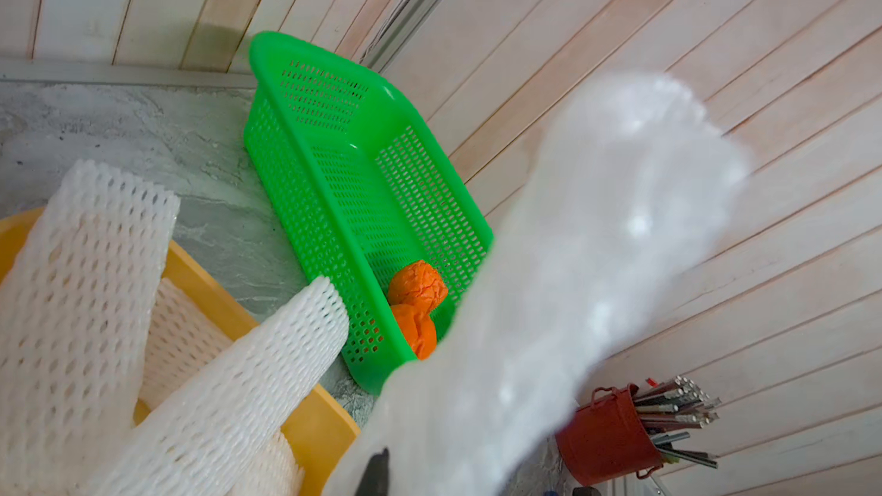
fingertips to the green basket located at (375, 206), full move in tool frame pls left: 5.2 cm, down: 11.5 cm, forward: 42.4 cm
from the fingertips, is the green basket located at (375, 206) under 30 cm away no
